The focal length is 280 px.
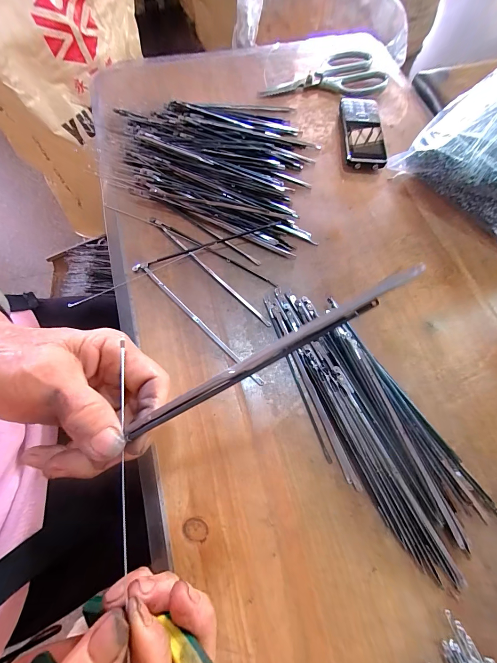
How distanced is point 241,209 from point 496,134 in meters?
0.295

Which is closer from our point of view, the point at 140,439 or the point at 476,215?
the point at 140,439

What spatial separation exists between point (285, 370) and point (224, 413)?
7.3 cm

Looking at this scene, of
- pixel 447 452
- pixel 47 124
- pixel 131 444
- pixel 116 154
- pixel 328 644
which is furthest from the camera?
pixel 47 124

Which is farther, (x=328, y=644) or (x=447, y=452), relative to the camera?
(x=447, y=452)

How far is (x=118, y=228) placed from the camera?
32.7 cm

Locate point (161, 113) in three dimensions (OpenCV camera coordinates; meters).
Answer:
(-0.116, -0.289, 0.374)

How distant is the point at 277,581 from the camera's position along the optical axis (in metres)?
0.220

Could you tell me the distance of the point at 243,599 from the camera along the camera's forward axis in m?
0.214

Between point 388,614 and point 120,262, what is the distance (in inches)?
15.56

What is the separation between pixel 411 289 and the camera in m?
0.313

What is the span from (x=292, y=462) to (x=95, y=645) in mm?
168

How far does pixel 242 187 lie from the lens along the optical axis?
344 mm

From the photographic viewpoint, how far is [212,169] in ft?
1.140

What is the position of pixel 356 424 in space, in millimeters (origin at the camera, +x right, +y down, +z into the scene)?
(96, 84, 253)

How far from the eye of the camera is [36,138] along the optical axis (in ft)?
2.138

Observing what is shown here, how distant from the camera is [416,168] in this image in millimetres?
355

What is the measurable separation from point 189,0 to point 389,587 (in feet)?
6.267

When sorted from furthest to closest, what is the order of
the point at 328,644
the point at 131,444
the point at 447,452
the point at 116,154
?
the point at 116,154
the point at 447,452
the point at 328,644
the point at 131,444

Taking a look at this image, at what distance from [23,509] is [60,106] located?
73.3 cm

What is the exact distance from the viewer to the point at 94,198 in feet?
2.598

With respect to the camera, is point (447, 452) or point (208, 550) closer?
point (208, 550)

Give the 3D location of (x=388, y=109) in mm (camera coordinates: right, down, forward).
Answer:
(202, -320, 407)
